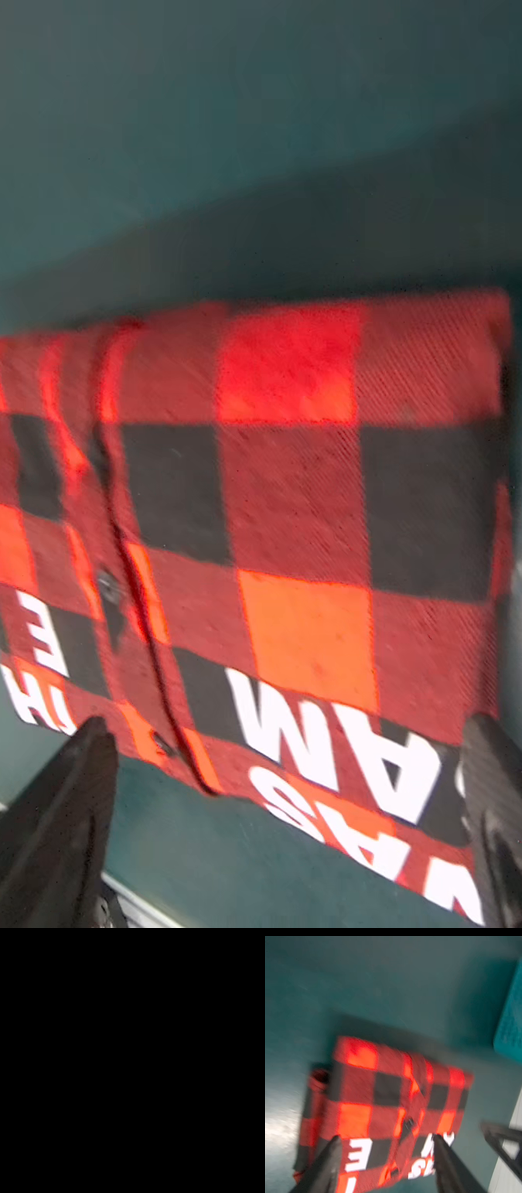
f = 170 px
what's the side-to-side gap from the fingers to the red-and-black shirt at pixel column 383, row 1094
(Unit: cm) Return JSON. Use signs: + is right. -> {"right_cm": -0.4}
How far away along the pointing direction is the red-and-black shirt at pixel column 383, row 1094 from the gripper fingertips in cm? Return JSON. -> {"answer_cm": 10.0}
